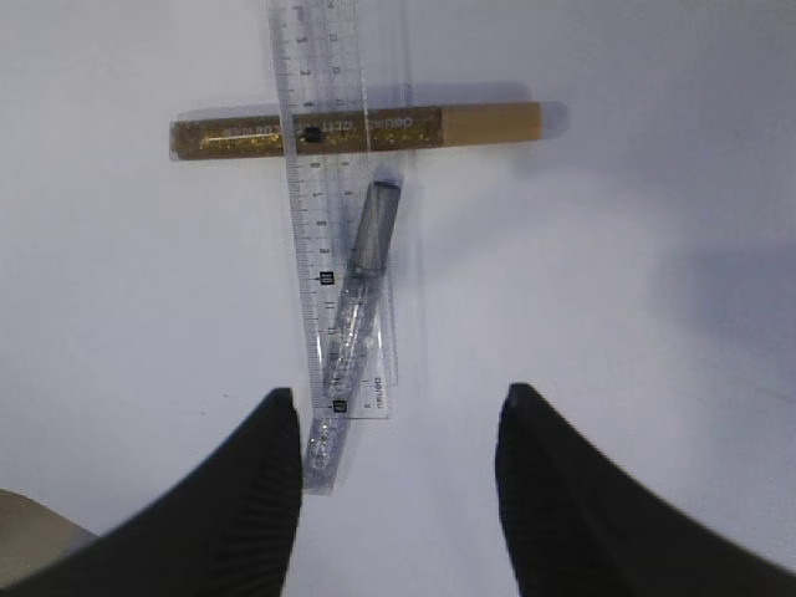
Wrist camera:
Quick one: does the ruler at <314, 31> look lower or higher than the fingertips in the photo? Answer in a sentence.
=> The ruler at <314, 31> is higher in the photo.
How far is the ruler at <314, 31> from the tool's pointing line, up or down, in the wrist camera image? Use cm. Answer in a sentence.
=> Move 6.3 centimeters up.
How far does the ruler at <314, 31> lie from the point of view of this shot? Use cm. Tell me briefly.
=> About 20.0 centimeters.
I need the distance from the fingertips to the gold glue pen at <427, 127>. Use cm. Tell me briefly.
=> My estimate: 11.1 centimeters.
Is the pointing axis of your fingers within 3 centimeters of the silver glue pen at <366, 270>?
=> Yes.
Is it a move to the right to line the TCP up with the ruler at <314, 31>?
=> No.
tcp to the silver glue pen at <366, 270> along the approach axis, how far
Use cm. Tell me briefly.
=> Approximately 10.1 centimeters.
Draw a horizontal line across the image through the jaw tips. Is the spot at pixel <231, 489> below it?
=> Yes.
